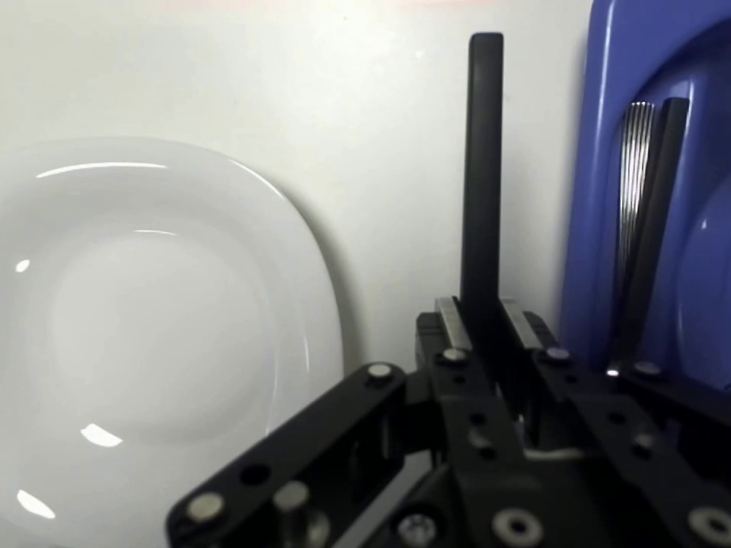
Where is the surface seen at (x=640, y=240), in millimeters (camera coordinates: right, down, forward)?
(127, -15, 238)

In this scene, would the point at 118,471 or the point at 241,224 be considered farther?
the point at 118,471

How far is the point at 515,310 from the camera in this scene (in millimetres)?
159

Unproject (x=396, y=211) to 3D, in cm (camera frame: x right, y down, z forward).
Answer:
(1.6, -3.2, 26.4)

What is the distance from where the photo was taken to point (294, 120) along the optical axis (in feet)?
0.857

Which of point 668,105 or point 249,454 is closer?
point 249,454

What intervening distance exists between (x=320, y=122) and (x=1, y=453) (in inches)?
9.73

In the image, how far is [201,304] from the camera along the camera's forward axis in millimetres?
281

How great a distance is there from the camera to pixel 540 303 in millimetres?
265

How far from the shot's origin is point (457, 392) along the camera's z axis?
4.27 inches

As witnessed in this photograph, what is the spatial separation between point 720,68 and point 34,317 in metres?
0.361

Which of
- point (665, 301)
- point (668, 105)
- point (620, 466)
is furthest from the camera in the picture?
point (665, 301)

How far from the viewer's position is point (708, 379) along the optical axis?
0.249 metres

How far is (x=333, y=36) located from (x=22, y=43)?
0.160 metres

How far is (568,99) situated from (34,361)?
31.5 cm

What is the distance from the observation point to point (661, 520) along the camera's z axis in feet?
0.227

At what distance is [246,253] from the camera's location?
25.4cm

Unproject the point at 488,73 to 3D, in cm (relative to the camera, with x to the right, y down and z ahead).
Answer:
(3.8, -6.2, 16.0)

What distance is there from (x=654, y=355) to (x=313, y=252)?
176mm

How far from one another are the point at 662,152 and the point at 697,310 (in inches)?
3.13

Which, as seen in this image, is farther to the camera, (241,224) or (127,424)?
(127,424)

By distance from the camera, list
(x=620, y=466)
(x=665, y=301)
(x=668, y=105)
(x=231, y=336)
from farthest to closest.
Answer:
(x=231, y=336) → (x=665, y=301) → (x=668, y=105) → (x=620, y=466)

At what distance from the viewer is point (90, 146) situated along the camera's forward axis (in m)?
0.240
